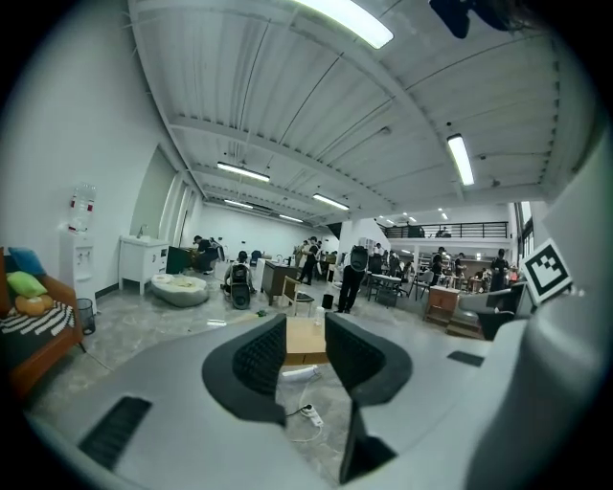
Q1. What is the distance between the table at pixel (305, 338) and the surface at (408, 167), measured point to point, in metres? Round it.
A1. About 3.1 metres.

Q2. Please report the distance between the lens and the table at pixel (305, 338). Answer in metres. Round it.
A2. About 1.0 metres.

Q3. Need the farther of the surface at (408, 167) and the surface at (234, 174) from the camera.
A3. The surface at (234, 174).

